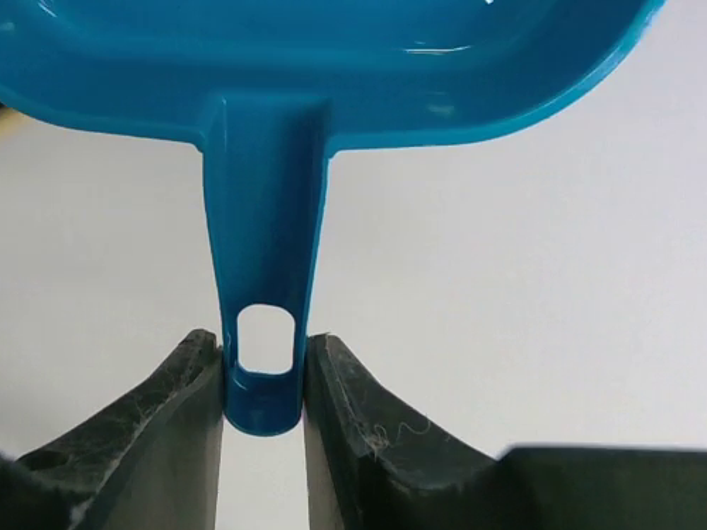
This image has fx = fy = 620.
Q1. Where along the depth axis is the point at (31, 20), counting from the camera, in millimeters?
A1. 100 mm

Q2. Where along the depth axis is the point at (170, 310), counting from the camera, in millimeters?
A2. 312 mm

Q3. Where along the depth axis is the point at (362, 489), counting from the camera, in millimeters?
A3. 63 mm

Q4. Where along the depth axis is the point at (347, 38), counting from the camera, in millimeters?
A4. 112 mm

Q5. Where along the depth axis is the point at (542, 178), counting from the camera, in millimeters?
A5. 312 mm

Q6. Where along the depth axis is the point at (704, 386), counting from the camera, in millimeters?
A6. 334 mm

